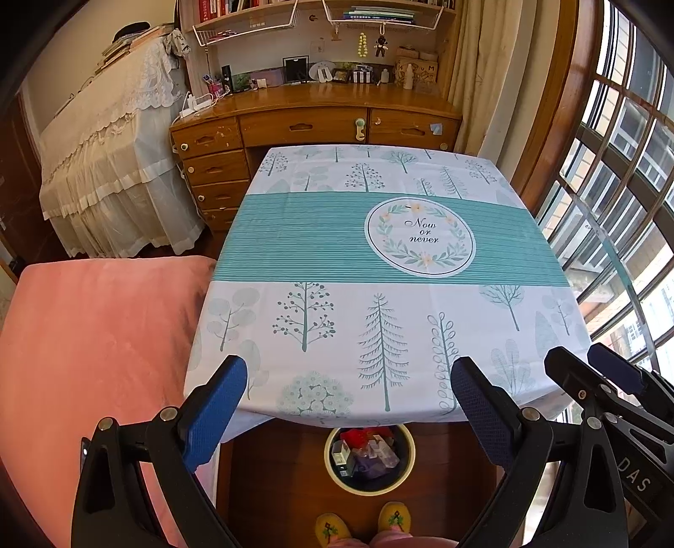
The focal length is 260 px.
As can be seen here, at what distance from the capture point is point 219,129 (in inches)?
31.09

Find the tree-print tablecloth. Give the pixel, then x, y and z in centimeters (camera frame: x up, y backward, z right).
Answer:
[379, 269], at (3.0, -38.9, 4.7)

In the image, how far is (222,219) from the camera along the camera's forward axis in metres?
1.213

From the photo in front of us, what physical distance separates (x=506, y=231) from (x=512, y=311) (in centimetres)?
19.6

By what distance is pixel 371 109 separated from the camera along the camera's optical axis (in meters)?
0.740

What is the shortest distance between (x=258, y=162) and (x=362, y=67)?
0.694 m

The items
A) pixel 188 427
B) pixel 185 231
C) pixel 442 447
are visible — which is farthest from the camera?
pixel 185 231

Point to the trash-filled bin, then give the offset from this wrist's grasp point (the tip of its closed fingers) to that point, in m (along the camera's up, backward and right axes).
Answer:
[370, 457], offset (-0.462, -0.523, 0.065)

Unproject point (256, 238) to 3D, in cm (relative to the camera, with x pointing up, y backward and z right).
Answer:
(8.9, -42.9, -16.2)

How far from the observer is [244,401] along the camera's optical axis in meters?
0.277

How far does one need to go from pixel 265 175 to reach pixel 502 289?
551 millimetres

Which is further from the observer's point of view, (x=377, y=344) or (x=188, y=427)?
(x=377, y=344)

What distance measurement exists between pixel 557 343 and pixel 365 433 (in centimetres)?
58.1

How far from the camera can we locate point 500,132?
0.634m

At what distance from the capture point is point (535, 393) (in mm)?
286

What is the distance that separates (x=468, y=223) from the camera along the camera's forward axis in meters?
0.457

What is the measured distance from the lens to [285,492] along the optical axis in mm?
680

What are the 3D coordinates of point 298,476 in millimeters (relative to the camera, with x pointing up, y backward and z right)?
(-653, -720, -173)

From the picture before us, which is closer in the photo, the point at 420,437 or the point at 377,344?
the point at 377,344
